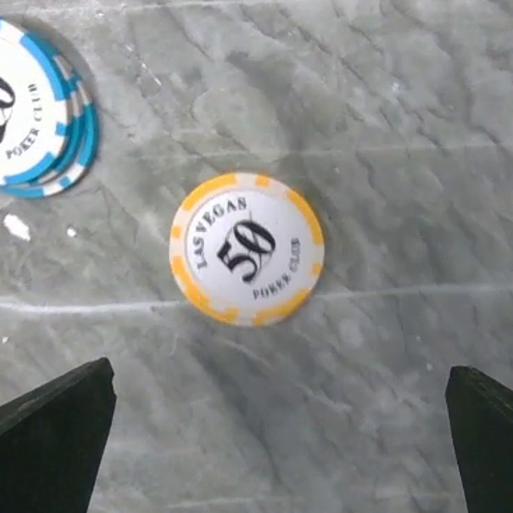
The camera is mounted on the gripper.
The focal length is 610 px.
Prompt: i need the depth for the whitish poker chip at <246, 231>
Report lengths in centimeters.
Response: 15.4 centimeters

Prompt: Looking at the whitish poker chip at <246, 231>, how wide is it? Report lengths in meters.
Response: 0.040 meters

